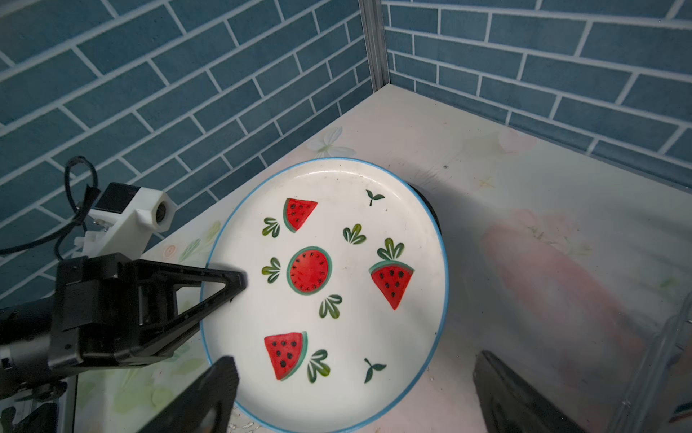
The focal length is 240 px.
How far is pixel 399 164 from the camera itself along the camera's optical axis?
0.411 metres

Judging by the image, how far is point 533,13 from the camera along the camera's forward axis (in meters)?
0.316

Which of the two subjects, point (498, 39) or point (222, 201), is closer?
point (498, 39)

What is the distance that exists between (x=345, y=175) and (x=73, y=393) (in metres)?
0.447

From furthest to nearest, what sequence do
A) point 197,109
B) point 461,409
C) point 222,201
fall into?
point 222,201 → point 197,109 → point 461,409

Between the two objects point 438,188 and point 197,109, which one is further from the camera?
point 197,109

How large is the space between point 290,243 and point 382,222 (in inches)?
3.40

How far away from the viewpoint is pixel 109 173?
39.4 centimetres

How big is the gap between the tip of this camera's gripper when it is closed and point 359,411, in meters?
0.101

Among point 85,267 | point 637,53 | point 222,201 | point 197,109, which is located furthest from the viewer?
point 222,201

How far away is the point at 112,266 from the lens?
0.530 ft

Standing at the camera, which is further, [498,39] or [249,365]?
[498,39]

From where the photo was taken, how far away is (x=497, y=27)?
14.04 inches

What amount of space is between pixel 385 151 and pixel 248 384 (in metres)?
0.377

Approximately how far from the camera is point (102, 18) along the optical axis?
314mm

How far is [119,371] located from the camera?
1.053 feet

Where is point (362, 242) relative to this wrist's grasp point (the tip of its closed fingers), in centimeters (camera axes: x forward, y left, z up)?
(11.4, -1.0, 3.8)

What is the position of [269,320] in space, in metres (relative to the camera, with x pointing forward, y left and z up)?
(0.217, 0.074, -0.078)

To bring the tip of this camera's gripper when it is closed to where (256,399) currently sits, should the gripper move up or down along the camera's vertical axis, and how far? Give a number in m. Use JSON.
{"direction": "down", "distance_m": 0.072}

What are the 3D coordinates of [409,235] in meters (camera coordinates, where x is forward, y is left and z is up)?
(0.196, -0.046, -0.007)

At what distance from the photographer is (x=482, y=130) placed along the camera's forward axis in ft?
1.340

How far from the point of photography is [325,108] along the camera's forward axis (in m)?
0.569

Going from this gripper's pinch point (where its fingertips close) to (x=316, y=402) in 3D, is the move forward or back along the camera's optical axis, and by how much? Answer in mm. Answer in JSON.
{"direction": "forward", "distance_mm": 87}

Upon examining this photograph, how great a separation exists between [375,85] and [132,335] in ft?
2.065

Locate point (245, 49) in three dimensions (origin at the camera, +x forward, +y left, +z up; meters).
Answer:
(0.420, 0.183, 0.286)

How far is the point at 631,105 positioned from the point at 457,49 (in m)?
0.251

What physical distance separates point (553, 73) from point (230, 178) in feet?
1.891
